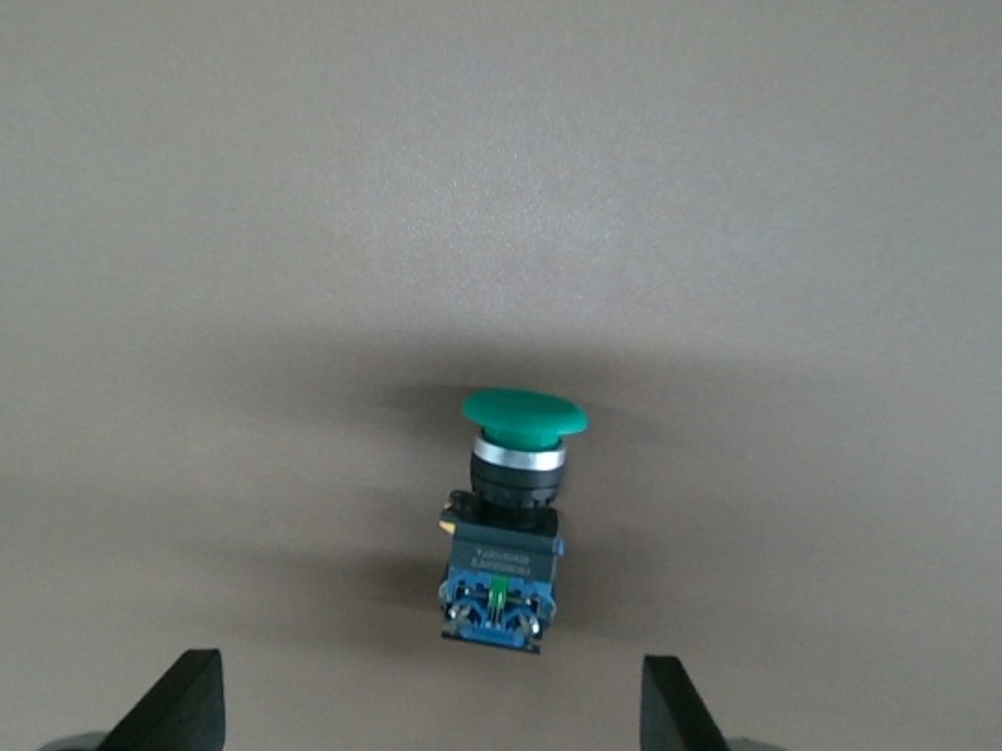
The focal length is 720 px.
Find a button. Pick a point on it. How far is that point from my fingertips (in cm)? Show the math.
Where the fingertips would meet: pixel (439, 672), depth ~ 16.4 cm
Button: pixel (504, 523), depth ~ 22.3 cm
Ahead = object depth - fingertip depth = 22.3 - 16.4 = 5.9 cm
Right of the fingertips ~ 1.7 cm
Down from the fingertips ~ -2.5 cm
Straight-line distance = sqrt(ahead**2 + right**2 + down**2) = sqrt(5.9**2 + 1.7**2 + (-2.5)**2) = 6.6 cm
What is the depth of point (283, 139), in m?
0.233
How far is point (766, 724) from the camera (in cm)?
25.3
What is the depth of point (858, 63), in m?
0.216
